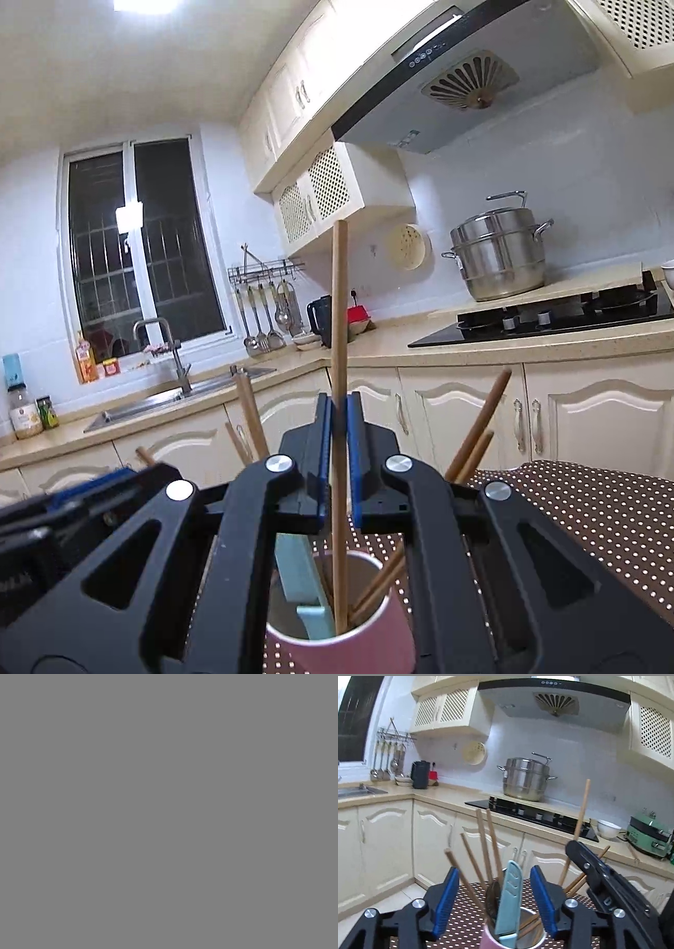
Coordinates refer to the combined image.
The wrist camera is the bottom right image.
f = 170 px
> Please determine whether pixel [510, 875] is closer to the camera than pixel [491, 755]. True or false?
true
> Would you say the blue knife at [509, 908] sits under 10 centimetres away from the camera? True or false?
false
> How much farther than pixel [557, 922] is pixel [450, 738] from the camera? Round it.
148 centimetres.
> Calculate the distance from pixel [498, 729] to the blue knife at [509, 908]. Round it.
About 145 centimetres apart.
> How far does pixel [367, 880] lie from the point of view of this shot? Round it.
It's 76 centimetres away.
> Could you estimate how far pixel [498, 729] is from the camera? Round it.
Close to 136 centimetres.
